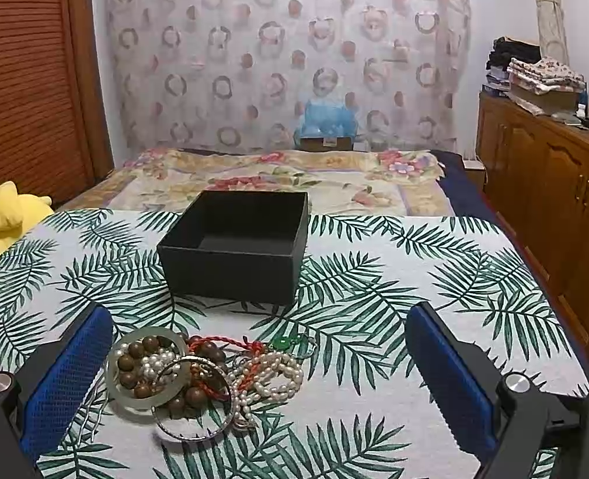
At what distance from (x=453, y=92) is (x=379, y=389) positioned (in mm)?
2160

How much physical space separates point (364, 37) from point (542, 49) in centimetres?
108.6

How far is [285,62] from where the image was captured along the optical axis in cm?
197.2

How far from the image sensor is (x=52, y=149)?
110.8cm

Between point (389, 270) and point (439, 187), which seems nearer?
point (389, 270)

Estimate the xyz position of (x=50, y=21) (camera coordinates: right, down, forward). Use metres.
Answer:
(-0.913, -0.814, 0.940)

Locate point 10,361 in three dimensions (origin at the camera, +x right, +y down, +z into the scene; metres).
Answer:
(-0.262, 0.124, 0.247)

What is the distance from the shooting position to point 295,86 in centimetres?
204.5

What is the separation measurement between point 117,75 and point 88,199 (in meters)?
1.423

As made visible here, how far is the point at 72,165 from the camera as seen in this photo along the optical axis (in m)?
1.240

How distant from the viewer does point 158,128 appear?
2230mm

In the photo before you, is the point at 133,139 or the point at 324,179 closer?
the point at 324,179

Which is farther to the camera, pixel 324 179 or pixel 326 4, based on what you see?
pixel 326 4

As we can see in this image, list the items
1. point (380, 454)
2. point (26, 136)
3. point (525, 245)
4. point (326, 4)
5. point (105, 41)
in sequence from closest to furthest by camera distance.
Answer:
point (380, 454) → point (26, 136) → point (525, 245) → point (326, 4) → point (105, 41)

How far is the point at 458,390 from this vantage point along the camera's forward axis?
0.078 metres

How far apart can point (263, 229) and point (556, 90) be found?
1.615 m

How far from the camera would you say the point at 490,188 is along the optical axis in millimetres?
1955

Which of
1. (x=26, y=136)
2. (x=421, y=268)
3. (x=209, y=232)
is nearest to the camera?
(x=421, y=268)

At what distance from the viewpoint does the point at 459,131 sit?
2059 mm

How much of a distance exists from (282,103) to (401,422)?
2.113 meters

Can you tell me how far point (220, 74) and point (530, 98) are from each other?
1.776 metres

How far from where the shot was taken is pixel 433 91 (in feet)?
6.343

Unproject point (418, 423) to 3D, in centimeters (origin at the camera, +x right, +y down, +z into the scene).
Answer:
(8.9, 13.0, 21.9)
